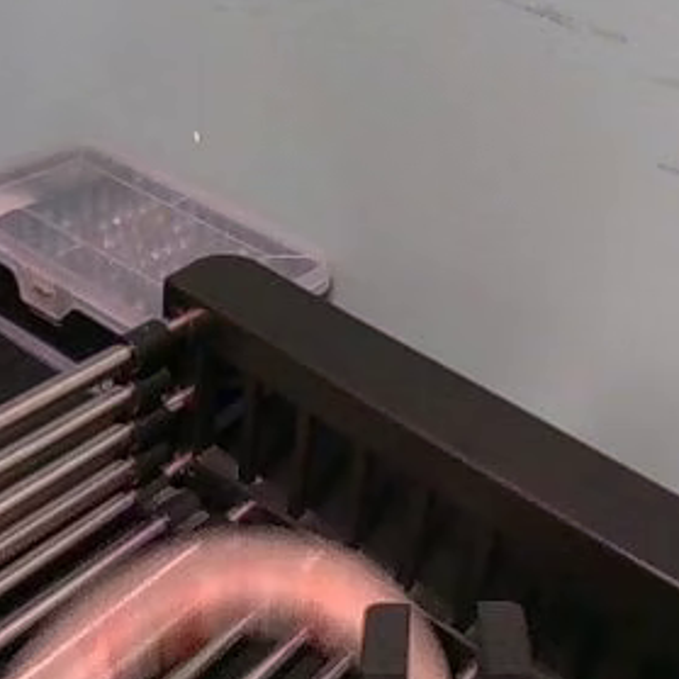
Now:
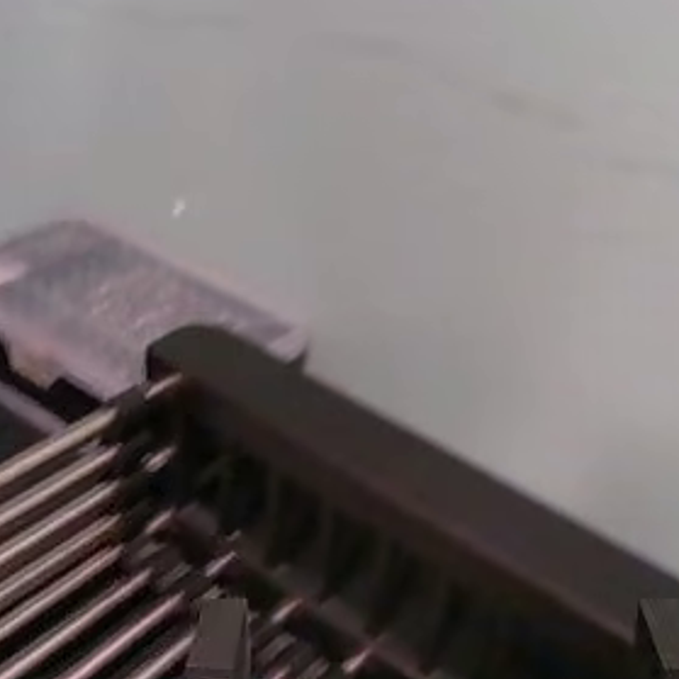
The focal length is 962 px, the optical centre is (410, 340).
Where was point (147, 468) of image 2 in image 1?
[166, 407]
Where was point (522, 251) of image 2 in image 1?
[569, 182]
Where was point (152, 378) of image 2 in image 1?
[170, 313]
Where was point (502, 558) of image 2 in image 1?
[554, 509]
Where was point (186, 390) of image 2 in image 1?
[207, 326]
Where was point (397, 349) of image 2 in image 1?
[429, 287]
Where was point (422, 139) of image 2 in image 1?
[463, 60]
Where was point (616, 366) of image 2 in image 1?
[668, 307]
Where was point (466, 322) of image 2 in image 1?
[504, 259]
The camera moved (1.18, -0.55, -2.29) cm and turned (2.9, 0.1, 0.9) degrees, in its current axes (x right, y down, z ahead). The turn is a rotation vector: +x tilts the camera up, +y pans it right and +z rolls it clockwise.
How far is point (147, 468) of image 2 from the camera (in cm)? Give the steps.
Match in image 1: (166, 407)
Lens distortion: small
With the camera's turn undone = (166, 407) rotated by (-2.9, -0.1, -0.9) degrees = (164, 460)
Shift in x = 164 - 147 = 17 px
Pixels from centre = 164 - 410 = -246 px
Depth = (focal length * move right - pixels from centre * move ahead) / shift = (962 * 1.18 - (-246) * (-2.29)) / 17 = (1135.16 - 563.34) / 17 = 571.82 / 17 = 33.6 cm
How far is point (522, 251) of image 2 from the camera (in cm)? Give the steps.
Match in image 1: (569, 182)
Lens distortion: small
With the camera's turn undone = (569, 182) rotated by (-2.9, -0.1, -0.9) degrees = (564, 229)
Shift in x = 564 - 522 = 42 px
Pixels from centre = 564 - 410 = 154 px
Depth = (focal length * move right - pixels from centre * move ahead) / shift = (962 * 1.18 - 154 * (-2.29)) / 42 = (1135.16 - (-352.66)) / 42 = 1487.82 / 42 = 35.4 cm
